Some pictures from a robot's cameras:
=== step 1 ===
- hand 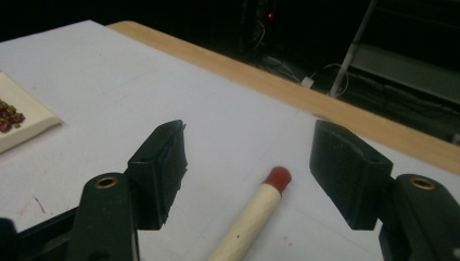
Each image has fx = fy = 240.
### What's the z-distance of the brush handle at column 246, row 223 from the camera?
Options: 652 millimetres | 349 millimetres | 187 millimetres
187 millimetres

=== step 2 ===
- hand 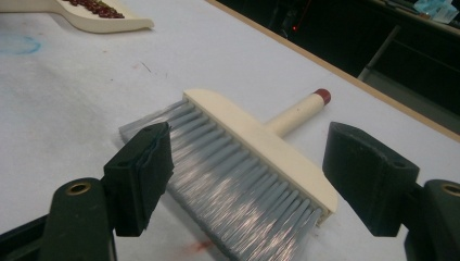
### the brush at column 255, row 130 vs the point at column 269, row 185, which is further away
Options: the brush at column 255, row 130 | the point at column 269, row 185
the brush at column 255, row 130

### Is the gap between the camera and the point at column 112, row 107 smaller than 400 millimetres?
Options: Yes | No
Yes

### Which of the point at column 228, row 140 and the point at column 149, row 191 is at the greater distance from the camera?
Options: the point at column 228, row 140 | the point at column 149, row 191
the point at column 228, row 140

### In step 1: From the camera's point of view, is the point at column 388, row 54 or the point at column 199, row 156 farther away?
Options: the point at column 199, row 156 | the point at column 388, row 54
the point at column 388, row 54

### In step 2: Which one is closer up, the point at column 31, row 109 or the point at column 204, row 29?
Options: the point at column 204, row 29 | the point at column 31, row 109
the point at column 31, row 109

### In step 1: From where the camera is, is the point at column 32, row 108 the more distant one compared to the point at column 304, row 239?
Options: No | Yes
Yes

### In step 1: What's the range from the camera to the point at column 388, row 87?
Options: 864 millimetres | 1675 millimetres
1675 millimetres

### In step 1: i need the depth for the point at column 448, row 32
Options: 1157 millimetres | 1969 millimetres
1157 millimetres

